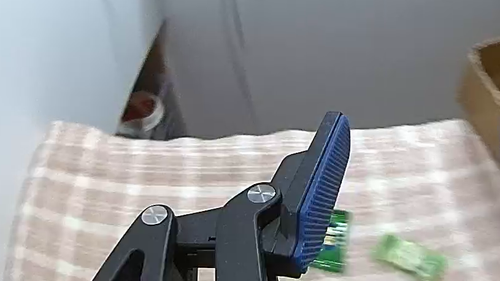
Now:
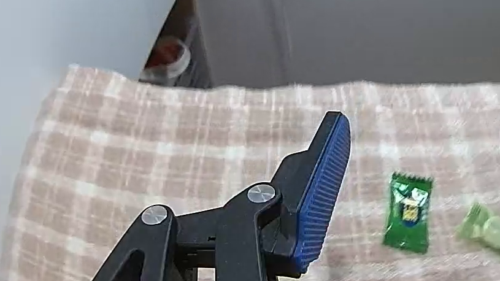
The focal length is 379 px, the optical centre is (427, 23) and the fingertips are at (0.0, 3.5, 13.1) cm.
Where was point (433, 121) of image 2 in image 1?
[355, 161]
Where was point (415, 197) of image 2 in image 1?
[335, 226]
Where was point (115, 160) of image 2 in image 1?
[94, 199]
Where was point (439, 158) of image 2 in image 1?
[359, 193]
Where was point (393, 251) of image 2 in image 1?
[317, 271]
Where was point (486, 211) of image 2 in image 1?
[397, 239]
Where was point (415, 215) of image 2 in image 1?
[333, 241]
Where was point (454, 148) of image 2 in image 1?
[373, 183]
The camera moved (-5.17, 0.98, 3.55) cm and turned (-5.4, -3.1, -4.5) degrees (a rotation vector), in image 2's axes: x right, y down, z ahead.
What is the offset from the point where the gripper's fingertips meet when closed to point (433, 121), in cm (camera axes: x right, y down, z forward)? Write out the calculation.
In image 1: (355, 161)
Lens distortion: too large to triangulate
Depth: about 25.3 cm
Right of the camera: about 0.4 cm
Down from the camera: about 6.7 cm
From the fingertips = (right, down, depth) - fingertips = (0.4, 6.7, 25.3) - (0.0, 3.5, 13.1) = (0.4, 3.2, 12.2) cm
Between the fingers? no
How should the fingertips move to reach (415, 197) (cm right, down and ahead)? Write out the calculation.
In image 1: (335, 226)
Lens distortion: too large to triangulate
Depth: about 19.9 cm
Right of the camera: about -0.7 cm
Down from the camera: about 9.9 cm
From the fingertips = (right, down, depth) - fingertips = (-0.7, 9.9, 19.9) - (0.0, 3.5, 13.1) = (-0.7, 6.4, 6.8) cm
Between the fingers? no
